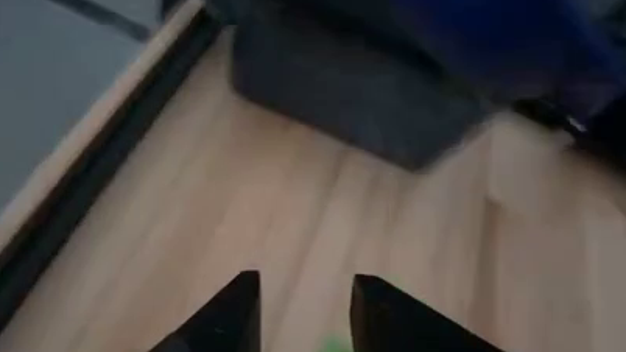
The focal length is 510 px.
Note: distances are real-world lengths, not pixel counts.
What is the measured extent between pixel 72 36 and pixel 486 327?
1.421 m

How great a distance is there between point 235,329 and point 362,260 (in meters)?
0.257

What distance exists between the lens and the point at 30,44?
133.4 cm

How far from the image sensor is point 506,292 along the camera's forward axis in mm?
349

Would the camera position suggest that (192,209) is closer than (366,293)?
No

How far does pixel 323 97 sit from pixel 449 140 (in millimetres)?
98

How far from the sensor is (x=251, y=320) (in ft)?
0.263

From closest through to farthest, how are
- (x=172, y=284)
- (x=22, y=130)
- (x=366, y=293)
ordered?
(x=366, y=293) < (x=172, y=284) < (x=22, y=130)

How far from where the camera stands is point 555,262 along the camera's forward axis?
1.245 feet

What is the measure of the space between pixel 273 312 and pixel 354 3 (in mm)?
207

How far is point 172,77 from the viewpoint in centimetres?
35.1

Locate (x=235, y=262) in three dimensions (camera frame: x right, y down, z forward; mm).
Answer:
(-46, 51, 295)

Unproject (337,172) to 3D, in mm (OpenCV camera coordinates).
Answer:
(16, -2, 360)

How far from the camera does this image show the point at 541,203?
409 mm

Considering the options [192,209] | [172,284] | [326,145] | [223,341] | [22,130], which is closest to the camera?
[223,341]

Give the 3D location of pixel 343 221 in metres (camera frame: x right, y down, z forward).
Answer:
(0.019, 0.031, 0.337)

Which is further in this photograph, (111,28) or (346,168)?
(111,28)

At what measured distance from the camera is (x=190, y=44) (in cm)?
37.3

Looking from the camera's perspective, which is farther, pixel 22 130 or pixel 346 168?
pixel 22 130

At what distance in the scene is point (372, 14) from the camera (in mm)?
347

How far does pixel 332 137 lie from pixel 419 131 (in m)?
0.064

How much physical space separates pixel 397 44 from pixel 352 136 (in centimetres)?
7.2

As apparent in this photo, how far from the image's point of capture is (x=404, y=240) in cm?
34.5
